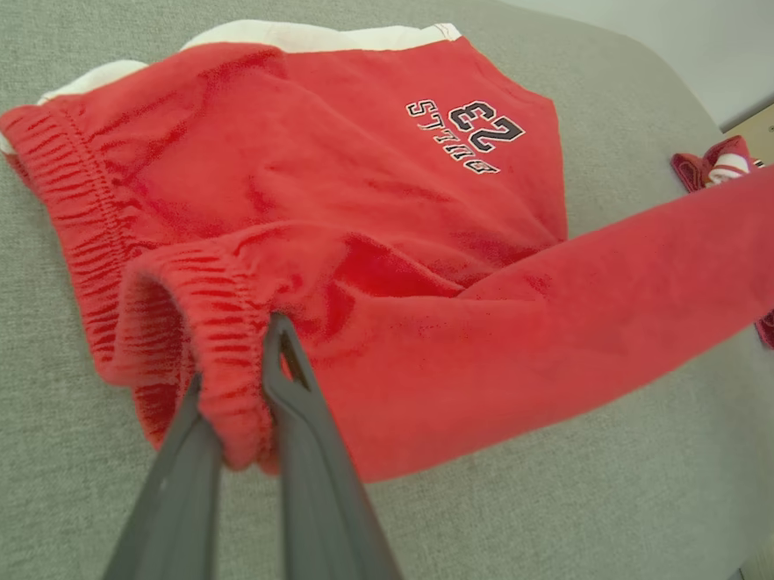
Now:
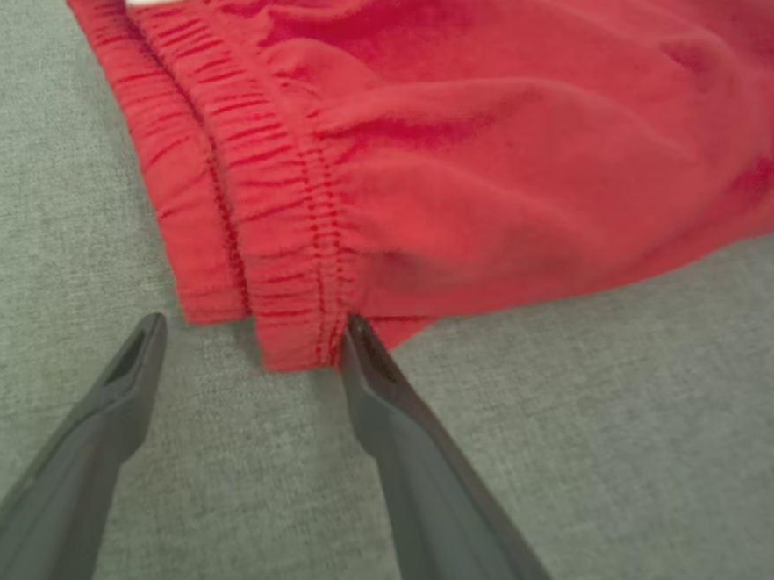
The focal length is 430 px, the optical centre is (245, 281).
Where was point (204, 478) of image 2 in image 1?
out of view
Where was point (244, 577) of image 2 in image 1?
[19, 476]
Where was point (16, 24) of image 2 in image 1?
out of view
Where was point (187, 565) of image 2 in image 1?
out of view
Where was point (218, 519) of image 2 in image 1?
[4, 437]
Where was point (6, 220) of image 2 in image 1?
out of view
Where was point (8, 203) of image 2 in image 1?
out of view
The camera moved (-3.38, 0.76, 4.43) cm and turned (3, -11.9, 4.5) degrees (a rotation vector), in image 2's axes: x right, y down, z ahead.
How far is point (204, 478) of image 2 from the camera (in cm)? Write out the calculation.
Same point in image 1: out of view, so can't triangulate
Estimated depth ≈ 9.1 cm
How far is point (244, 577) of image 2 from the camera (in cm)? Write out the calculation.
Same point in image 1: (19, 476)
Lens distortion: small
Without the rotation = (19, 476) rotated by (-3, 11.9, -4.5) degrees = (134, 500)
Shift in x = 134 - 244 = -110 px
Pixels from centre = 134 - 245 = -111 px
Depth = (focal length * move right - pixels from centre * move ahead) / shift = (430 * (-3.38) - (-111) * 4.43) / (-110) = (-1453.4 - (-491.73)) / (-110) = -961.67 / (-110) = 8.7 cm
